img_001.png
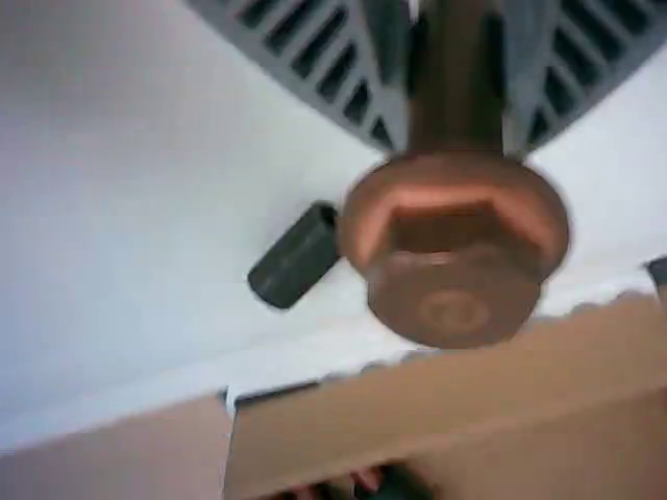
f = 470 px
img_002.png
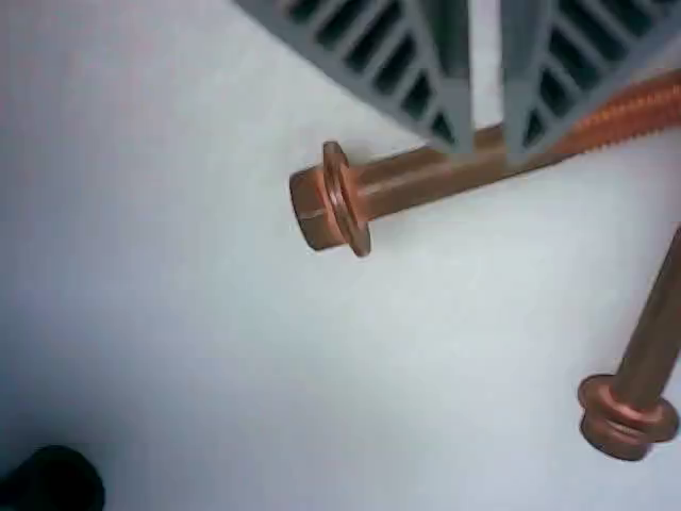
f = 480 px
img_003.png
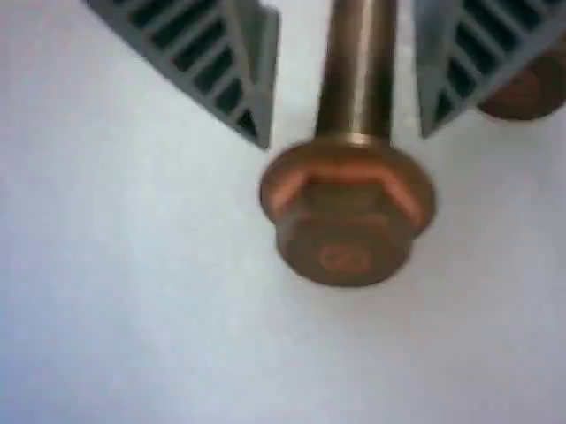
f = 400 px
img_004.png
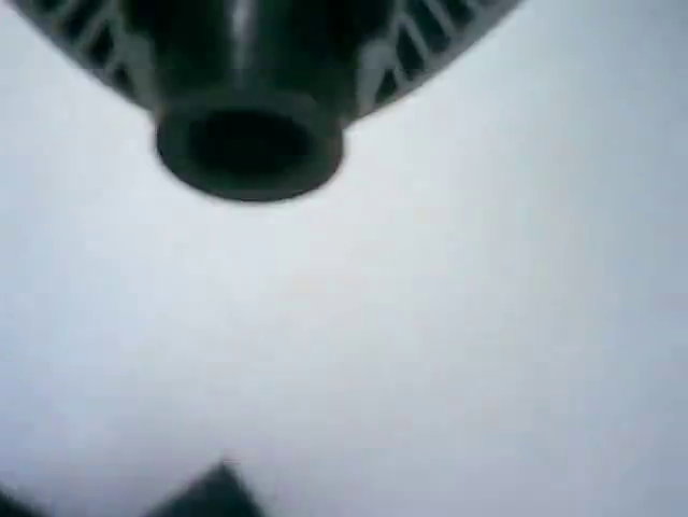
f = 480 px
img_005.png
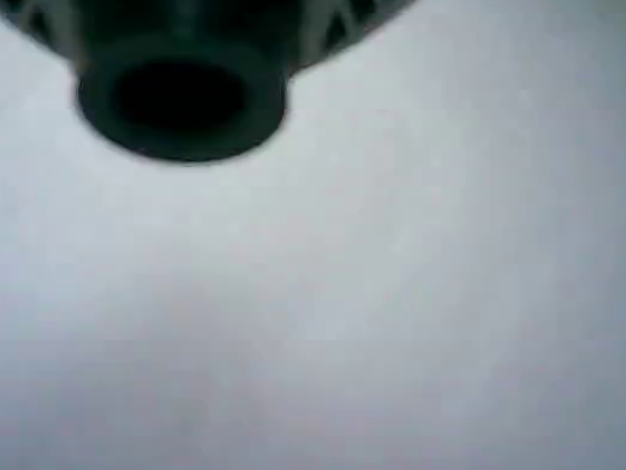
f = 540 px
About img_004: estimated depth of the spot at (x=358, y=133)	18.1 cm
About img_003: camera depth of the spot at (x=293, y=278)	16.4 cm
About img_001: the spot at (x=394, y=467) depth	25.5 cm
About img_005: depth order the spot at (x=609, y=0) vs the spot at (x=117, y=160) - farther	The spot at (x=117, y=160)
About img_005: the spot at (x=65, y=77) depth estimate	15.9 cm
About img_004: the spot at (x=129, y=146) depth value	18.3 cm
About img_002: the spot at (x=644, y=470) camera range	16.3 cm
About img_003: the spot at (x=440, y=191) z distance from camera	14.8 cm
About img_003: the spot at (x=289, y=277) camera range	16.3 cm
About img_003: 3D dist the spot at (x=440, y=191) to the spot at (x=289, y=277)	6.7 cm
